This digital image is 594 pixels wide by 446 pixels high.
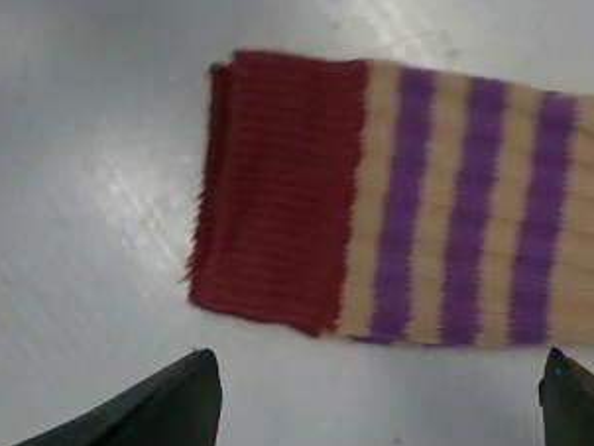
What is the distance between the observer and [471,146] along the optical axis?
0.22 meters

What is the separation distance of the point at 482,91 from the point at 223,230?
8.3cm

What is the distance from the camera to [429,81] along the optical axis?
22.0 centimetres

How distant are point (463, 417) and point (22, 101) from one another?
165mm

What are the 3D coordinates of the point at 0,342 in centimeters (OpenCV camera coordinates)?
(-9.1, 3.8, 25.2)

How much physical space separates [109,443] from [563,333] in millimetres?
154

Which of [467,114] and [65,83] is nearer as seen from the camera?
[467,114]

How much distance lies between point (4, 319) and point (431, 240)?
134mm

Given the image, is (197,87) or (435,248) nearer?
(435,248)

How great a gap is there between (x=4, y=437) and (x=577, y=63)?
211mm

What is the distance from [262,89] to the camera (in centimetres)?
22.1

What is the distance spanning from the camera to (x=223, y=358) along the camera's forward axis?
0.791ft

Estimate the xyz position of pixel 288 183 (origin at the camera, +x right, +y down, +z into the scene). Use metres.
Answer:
(-0.002, -0.011, 0.223)

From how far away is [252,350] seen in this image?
0.786 ft

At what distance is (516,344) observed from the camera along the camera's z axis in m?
0.22

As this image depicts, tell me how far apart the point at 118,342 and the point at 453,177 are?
4.50 inches

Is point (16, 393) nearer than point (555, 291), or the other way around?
point (555, 291)

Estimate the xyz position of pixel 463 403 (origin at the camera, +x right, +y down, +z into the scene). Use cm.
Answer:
(5.1, 5.6, 23.1)

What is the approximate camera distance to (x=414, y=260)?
0.726ft

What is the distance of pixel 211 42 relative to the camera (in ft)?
0.79

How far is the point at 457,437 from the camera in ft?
0.76
